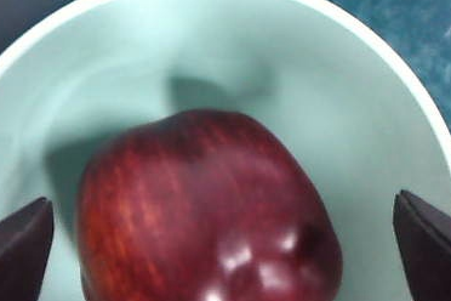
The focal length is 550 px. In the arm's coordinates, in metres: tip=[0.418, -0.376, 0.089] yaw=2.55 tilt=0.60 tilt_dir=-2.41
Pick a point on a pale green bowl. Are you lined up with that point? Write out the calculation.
Pale green bowl: at (159, 45)
Spot straight below the gripper: (230, 209)
Error right in the image ~ -0.015 m
Error up in the image ~ 0.046 m
Image right, in the arm's axes = (cos(yaw), sin(yaw)) = (cos(2.55), sin(2.55)) = (-0.830, 0.558)
Image up, in the arm's axes = (-sin(yaw), cos(yaw)) = (-0.558, -0.830)
Move = error right * image right + error up * image up = -0.015 * (-0.830, 0.558) + 0.046 * (-0.558, -0.830) = (-0.013, -0.047) m
Goal = tip + move = (0.418, -0.376) + (-0.013, -0.047) = (0.405, -0.423) m
Distance to move = sqrt((-0.013)**2 + (-0.047)**2) = 0.049 m
Lined up (within 0.02 m)? 0.049 >= 0.02, so no
